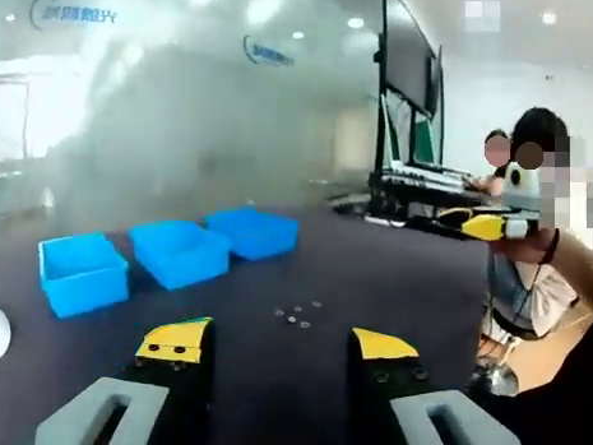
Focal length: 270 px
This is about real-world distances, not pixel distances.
What's the distance between the spot at (251, 12) and the spot at (490, 97)?
=> About 343.5cm.
Does the camera see the spot at (490, 97) from a shorter distance than the spot at (251, 32)? (yes/no)
=> No.
Less than 110cm between the lens and the spot at (251, 12)? (yes/no)
=> Yes.
Of the spot at (355, 29) and the spot at (344, 342), which sits deeper in the scene?
=> The spot at (355, 29).
what's the real distance the spot at (344, 342) to the spot at (251, 32)
=> About 87.4cm.
Please tell me the depth of the spot at (330, 38) as seen from the camera.
=> About 101.5cm.
The spot at (305, 50): less than 210cm from camera? (yes/no)
=> Yes.
